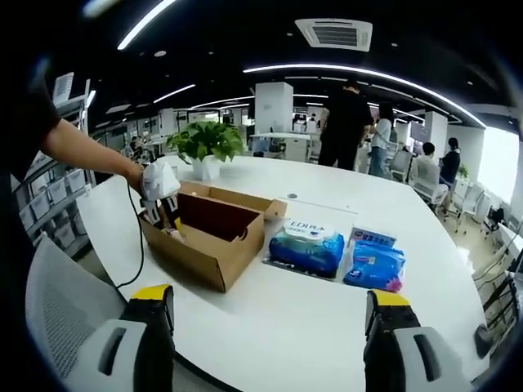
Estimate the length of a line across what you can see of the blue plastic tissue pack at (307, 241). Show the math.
Actual span ~ 9.3 cm
Opposite edges: (300, 267), (313, 224)
Span in the image = sqrt((313 - 300)**2 + (267 - 224)**2) = 45 px
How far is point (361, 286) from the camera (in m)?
0.29
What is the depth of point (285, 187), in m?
0.74
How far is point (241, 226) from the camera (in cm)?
39.3
